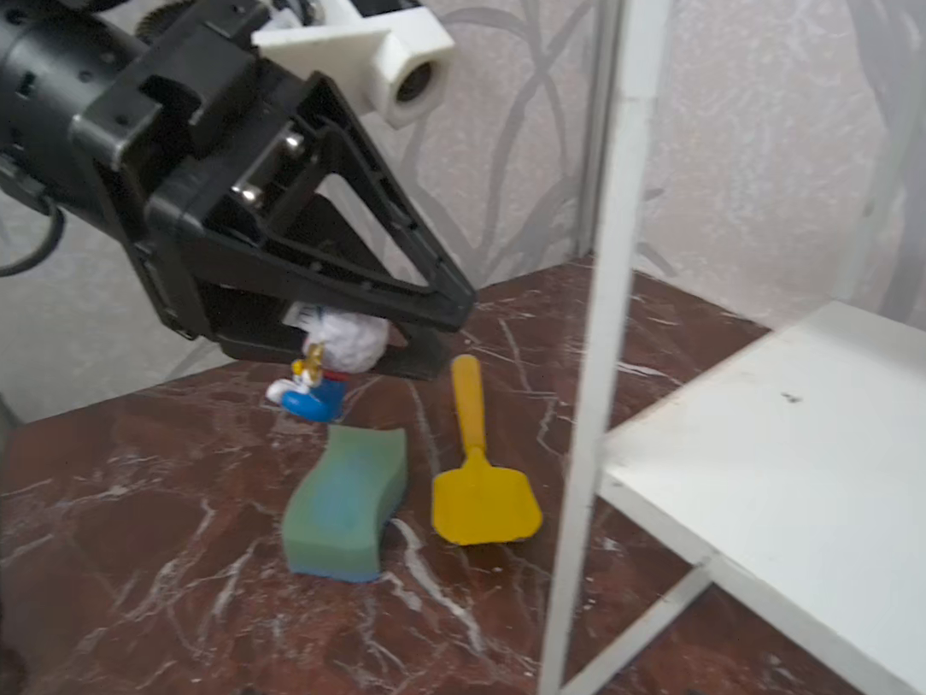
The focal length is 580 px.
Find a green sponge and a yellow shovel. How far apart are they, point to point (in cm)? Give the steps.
Green sponge: at (348, 497), depth ≈ 37.8 cm
Yellow shovel: at (484, 507), depth ≈ 40.2 cm
Gap in the image plane ≈ 9.1 cm
Depth gap = 40.2 - 37.8 = 2.4 cm
Distance = sqrt(gap in the image plane^2 + depth gap^2) = sqrt(9.1^2 + 2.4^2) = 9.4 cm
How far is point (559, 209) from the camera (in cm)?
82.7
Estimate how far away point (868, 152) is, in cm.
54.9
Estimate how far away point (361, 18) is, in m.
0.21
